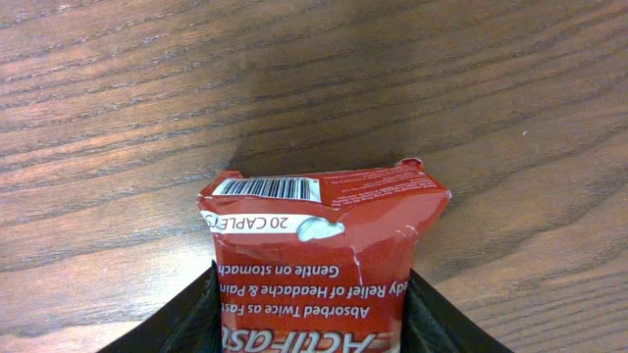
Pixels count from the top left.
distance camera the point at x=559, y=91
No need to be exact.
It's roughly 0.12m from the lens.
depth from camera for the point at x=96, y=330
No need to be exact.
About 0.12m.
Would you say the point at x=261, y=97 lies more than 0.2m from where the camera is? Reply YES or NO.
NO
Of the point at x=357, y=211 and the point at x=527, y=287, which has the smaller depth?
The point at x=357, y=211, by the look of it.
